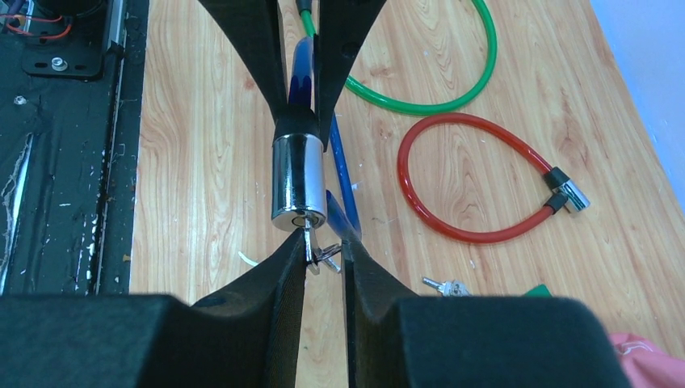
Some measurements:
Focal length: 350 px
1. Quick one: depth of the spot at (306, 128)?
Around 16.1 cm
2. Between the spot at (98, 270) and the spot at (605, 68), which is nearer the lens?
The spot at (98, 270)
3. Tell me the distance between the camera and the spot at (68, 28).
Around 37.1 cm
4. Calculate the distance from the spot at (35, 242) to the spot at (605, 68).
Around 78.9 cm
